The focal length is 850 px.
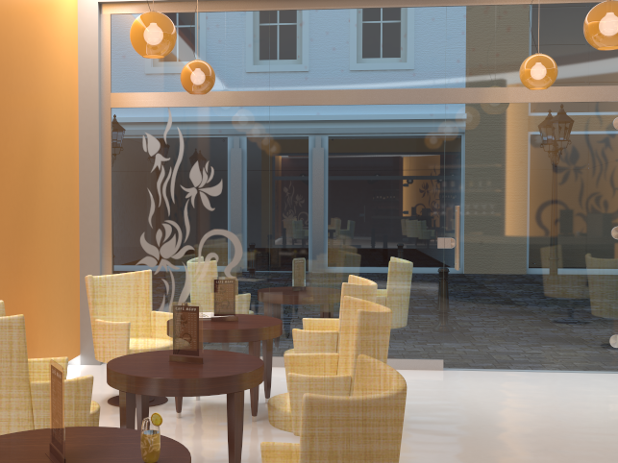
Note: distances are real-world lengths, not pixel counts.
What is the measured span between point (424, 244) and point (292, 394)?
3927mm

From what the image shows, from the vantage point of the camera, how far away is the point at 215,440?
559 cm

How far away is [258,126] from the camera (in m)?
8.12

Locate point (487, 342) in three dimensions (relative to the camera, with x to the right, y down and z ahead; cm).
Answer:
(166, 104, 812)

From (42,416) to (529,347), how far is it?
5.19m

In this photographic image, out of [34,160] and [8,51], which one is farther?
[34,160]

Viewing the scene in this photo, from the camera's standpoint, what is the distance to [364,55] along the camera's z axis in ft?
26.5

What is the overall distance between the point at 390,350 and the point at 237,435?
391 centimetres

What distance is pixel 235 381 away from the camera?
4.39 metres

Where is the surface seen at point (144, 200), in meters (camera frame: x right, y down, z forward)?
(-1.59, -0.30, 8.17)

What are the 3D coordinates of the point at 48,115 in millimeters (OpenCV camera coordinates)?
(-2242, -999, 7206)

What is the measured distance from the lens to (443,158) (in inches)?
318

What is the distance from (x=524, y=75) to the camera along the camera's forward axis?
277 inches

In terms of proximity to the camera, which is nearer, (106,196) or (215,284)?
(215,284)

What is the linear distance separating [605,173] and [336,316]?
110 inches

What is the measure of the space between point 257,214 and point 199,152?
818 millimetres

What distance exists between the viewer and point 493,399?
6.95 meters

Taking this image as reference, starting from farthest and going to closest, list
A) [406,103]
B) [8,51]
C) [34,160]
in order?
[406,103] > [34,160] > [8,51]

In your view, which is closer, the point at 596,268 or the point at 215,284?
the point at 215,284

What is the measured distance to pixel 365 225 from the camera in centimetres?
812

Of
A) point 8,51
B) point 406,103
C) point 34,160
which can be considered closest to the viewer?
point 8,51

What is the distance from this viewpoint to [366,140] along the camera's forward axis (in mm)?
8093

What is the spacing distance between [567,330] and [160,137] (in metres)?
4.23
